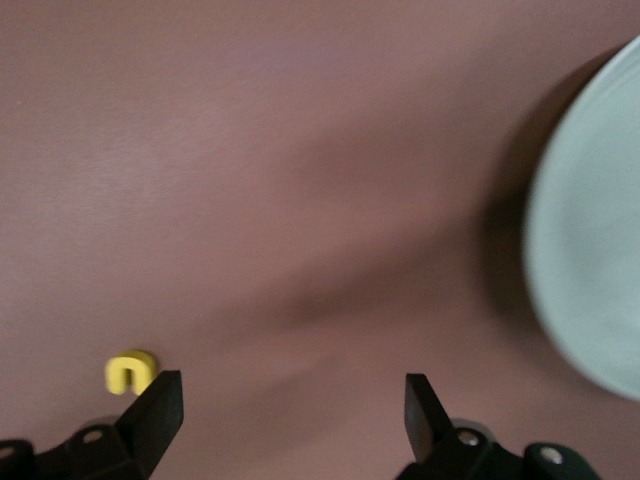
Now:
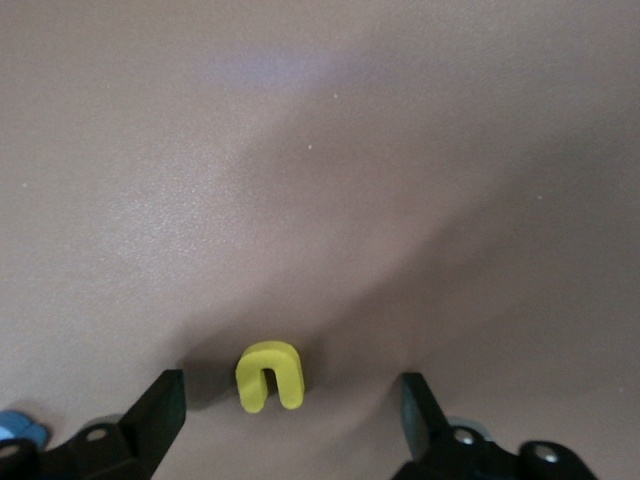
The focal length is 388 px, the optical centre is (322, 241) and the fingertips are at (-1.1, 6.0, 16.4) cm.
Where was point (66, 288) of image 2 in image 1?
out of view
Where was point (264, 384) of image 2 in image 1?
[124, 378]
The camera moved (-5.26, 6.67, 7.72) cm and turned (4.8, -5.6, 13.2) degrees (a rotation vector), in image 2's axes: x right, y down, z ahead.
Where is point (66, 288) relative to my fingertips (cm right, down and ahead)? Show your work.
In image 1: out of view, so can't triangulate
Depth ≈ 14.7 cm
Right of the camera = (x - centre x) * depth / focal length = (66 - 322) * 14.7 / 388 = -9.7 cm
Down from the camera = (y - centre y) * depth / focal length = (288 - 241) * 14.7 / 388 = 1.8 cm
Offset = (right, down, depth) - fingertips = (-9.7, 1.8, 14.7) - (-1.1, 6.0, 16.4) = (-8.6, -4.2, -1.7) cm
Is that point where the fingertips would close? no
